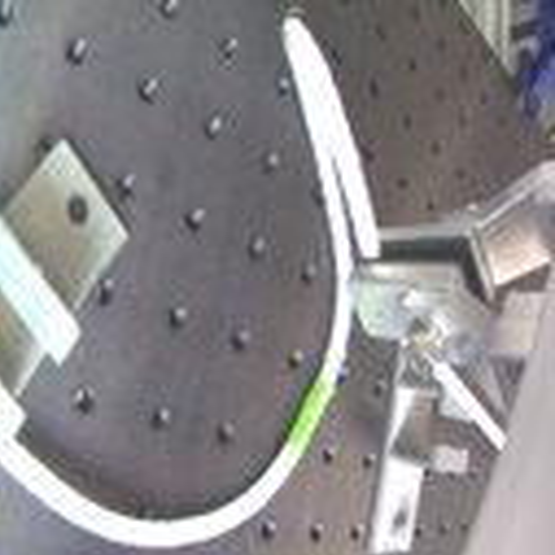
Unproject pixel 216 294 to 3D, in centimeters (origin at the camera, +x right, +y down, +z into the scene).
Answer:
(-2.0, 0.4, 15.2)

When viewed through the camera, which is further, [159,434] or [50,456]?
[159,434]

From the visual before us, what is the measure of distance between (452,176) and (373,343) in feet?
0.310

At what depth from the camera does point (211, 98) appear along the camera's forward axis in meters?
0.152

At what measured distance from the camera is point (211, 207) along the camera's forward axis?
15.2cm

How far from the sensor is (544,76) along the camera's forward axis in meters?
0.297

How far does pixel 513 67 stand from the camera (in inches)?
12.71

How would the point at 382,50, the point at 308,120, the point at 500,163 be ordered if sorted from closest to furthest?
the point at 308,120 → the point at 382,50 → the point at 500,163

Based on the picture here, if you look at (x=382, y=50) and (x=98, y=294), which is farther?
(x=382, y=50)

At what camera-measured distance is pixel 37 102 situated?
0.385 feet

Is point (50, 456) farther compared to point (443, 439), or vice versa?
point (443, 439)

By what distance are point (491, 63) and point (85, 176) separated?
0.890 ft

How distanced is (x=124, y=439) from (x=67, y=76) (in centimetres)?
8.4

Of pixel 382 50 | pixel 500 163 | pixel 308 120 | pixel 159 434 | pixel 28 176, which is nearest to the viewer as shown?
pixel 28 176

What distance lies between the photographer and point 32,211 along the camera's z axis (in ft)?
0.375

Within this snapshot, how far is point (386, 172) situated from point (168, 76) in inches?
4.25

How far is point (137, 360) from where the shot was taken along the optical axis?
0.135 meters

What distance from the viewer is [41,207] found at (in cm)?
11.6

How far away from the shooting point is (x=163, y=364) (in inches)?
5.51

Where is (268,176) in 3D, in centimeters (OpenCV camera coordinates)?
(-0.3, -2.7, 16.6)

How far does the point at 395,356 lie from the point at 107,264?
13.4 centimetres

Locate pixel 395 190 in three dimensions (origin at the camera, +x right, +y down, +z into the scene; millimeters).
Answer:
(55, -31, 210)
